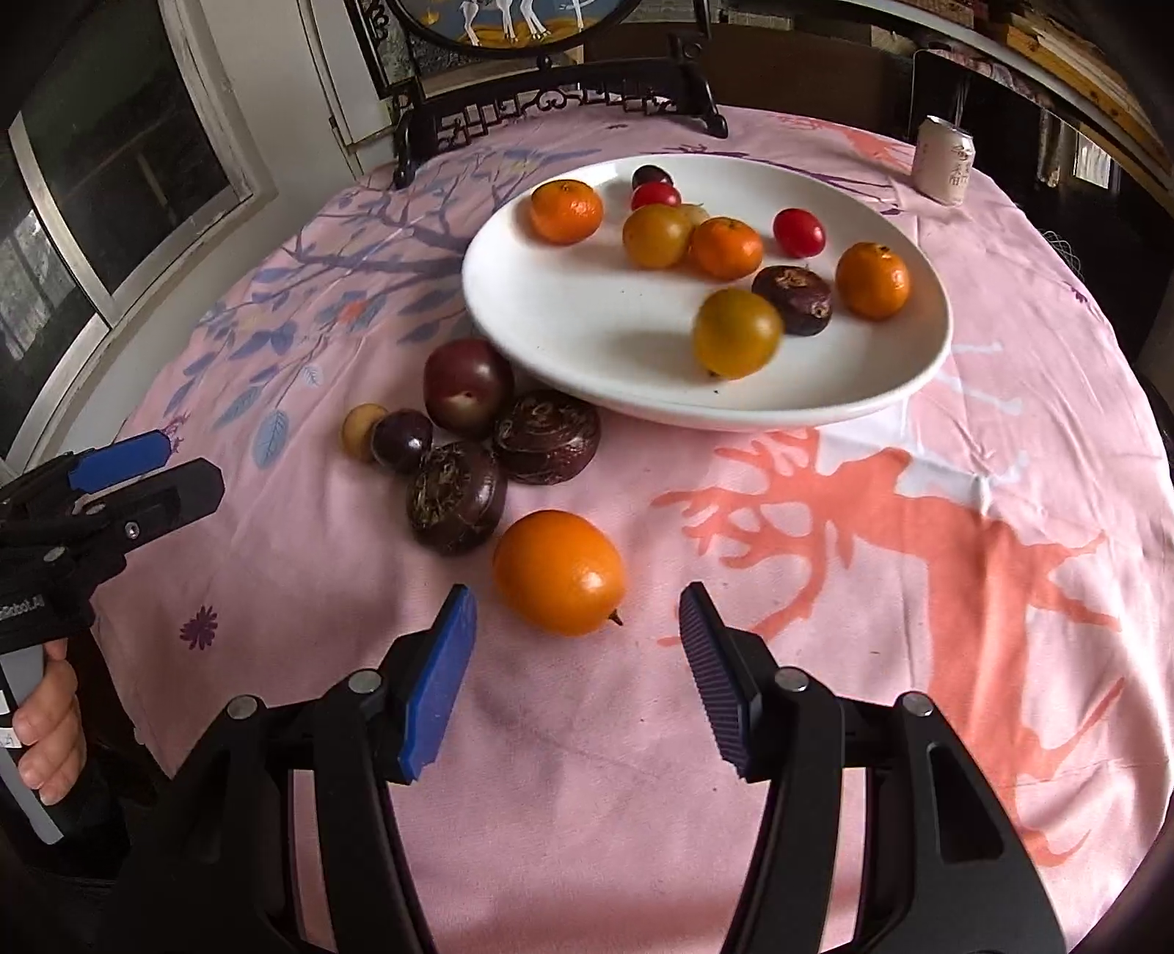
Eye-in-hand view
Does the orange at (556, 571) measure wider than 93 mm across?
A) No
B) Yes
A
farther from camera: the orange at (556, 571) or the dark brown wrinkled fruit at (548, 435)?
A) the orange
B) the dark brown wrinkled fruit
B
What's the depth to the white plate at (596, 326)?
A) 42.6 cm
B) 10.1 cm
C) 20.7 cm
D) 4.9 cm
C
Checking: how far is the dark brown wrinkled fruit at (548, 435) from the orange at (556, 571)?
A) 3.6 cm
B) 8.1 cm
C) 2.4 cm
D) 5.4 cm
D
